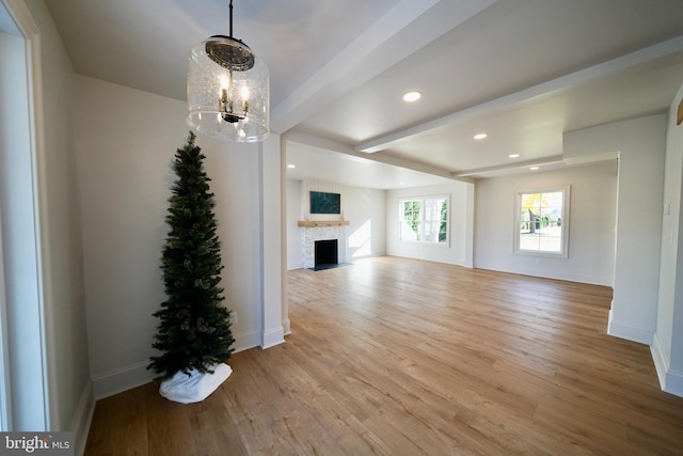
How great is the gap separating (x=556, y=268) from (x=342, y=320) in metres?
5.30

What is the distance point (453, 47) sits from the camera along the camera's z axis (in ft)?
4.99

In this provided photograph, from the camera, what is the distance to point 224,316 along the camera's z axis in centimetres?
192

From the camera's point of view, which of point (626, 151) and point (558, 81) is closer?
point (558, 81)

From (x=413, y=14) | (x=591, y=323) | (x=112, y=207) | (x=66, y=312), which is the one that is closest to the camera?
(x=413, y=14)

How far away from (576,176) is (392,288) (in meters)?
4.61

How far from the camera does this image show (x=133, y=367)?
194 cm

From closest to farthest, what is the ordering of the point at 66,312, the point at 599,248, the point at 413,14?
the point at 413,14 < the point at 66,312 < the point at 599,248

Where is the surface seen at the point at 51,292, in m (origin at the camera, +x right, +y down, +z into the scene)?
(-1.38, 0.30, 1.14)

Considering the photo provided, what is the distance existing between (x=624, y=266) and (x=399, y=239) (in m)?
6.10

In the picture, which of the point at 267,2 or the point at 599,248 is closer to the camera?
the point at 267,2

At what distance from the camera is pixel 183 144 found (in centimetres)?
210

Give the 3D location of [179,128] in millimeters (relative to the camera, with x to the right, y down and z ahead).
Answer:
(-1405, -862, 2094)

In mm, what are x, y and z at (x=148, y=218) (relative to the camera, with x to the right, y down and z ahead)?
(-1581, -79, 1978)

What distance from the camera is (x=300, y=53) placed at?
1566 mm

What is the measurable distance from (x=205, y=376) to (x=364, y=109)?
2732 mm

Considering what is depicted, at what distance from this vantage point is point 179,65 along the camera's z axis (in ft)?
5.49

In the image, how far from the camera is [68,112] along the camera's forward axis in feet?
5.22

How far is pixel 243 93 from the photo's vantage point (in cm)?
118

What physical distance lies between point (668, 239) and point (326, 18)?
11.3ft

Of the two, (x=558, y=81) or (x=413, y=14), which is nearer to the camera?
(x=413, y=14)

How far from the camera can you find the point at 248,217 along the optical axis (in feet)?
8.16

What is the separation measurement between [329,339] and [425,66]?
2712 mm
